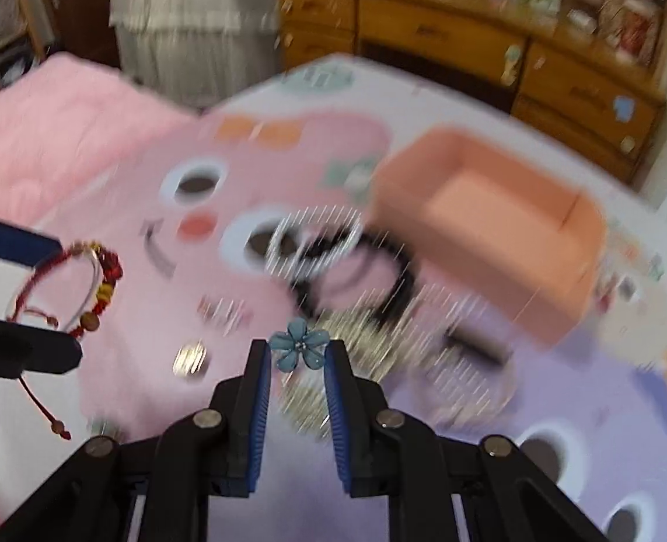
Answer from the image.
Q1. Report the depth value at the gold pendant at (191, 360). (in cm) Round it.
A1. 21

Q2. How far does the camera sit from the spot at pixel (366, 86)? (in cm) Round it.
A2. 44

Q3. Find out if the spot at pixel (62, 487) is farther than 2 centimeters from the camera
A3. Yes

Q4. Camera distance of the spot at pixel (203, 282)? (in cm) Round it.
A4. 25

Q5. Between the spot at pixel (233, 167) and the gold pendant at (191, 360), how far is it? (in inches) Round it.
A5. 8

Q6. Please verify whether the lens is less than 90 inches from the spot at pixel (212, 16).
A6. Yes

